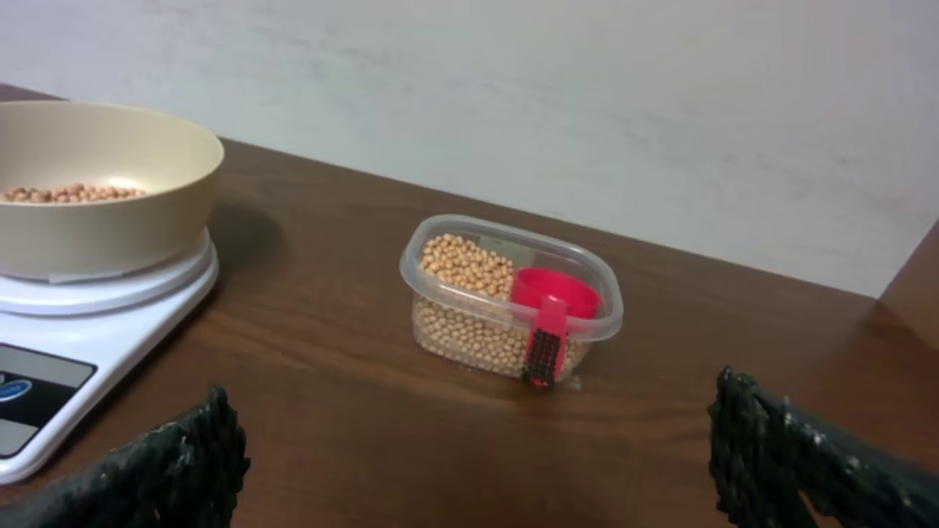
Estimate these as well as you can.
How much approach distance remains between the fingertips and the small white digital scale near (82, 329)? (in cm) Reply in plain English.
Depth-wise, along the approach, the small white digital scale near (82, 329) lies in front of the fingers by 16.1cm.
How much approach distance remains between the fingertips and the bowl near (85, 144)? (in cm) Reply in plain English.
Depth-wise, along the approach, the bowl near (85, 144) lies in front of the fingers by 28.4cm.
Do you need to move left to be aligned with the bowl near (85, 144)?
yep
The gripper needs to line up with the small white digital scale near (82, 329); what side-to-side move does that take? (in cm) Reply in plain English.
To line the gripper up with the small white digital scale near (82, 329), it needs to move 22.4cm to the left.
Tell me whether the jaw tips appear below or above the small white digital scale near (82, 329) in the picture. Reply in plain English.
The jaw tips appear below the small white digital scale near (82, 329) in the picture.
